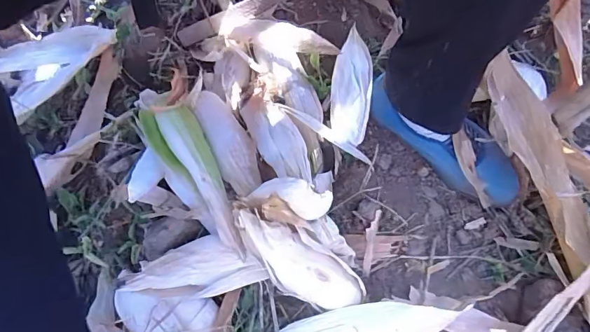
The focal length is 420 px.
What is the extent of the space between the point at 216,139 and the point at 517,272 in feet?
1.391

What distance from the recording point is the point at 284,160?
0.485 meters

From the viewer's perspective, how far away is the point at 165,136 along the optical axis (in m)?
0.522

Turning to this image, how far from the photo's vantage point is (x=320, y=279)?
1.512ft

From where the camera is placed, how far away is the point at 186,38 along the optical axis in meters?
0.683

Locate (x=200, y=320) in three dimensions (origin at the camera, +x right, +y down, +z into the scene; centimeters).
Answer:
(-11.2, 18.2, 48.8)

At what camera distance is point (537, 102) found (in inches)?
20.48

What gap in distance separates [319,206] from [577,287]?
306mm

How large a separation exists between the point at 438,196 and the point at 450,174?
0.034 m

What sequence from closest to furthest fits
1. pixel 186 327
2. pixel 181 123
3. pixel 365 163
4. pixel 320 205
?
1. pixel 320 205
2. pixel 186 327
3. pixel 181 123
4. pixel 365 163

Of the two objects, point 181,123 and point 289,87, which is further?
point 289,87

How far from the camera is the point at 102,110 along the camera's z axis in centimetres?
63.8

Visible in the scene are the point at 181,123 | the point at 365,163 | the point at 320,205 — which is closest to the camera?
the point at 320,205

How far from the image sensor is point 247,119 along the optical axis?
55.0 centimetres

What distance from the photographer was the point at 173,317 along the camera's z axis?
1.517 ft

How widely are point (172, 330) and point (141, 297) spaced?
0.060 m

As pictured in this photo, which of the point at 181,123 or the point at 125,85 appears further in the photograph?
the point at 125,85

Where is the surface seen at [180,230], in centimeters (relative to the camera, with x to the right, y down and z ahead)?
(-14.3, 8.0, 52.0)

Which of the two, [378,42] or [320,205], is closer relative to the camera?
[320,205]

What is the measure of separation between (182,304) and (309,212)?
19.3 cm

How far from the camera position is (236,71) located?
24.30 inches

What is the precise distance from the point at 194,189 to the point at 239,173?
58 millimetres

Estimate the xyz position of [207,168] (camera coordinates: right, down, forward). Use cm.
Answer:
(-10.5, 0.3, 49.8)
